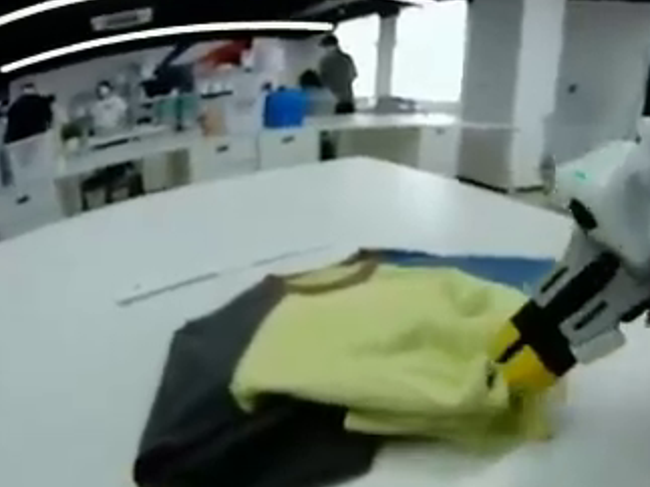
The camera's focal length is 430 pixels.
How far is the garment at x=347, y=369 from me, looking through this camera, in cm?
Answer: About 31.2 centimetres from the camera.
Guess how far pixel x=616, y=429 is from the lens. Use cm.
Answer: The depth is 22.2 centimetres.
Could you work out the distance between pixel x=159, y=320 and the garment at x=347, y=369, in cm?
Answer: Around 22.2 centimetres, point to point.
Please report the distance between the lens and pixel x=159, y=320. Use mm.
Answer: I'd estimate 422 millimetres.
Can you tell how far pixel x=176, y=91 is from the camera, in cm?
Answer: About 572.0 centimetres from the camera.
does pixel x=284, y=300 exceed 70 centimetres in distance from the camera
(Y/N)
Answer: N
